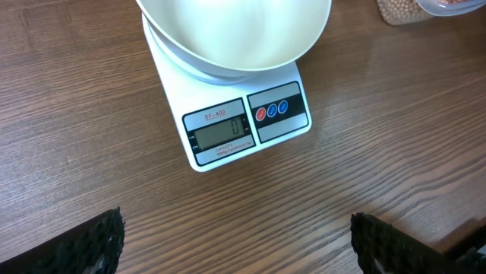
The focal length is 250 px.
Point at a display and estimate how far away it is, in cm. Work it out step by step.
Pixel: (226, 130)
Endpoints: (196, 141), (242, 125)
Span in the image = sqrt((242 - 196)^2 + (141 - 125)^2) = 49 px
Actual span: about 5.2 cm
Depth = focal length * actual span / span in the image = 250 * 5.2 / 49 = 26.5 cm
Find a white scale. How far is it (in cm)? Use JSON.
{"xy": [238, 117], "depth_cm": 26.4}
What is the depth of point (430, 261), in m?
0.061
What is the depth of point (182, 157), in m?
0.262
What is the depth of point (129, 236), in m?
0.241
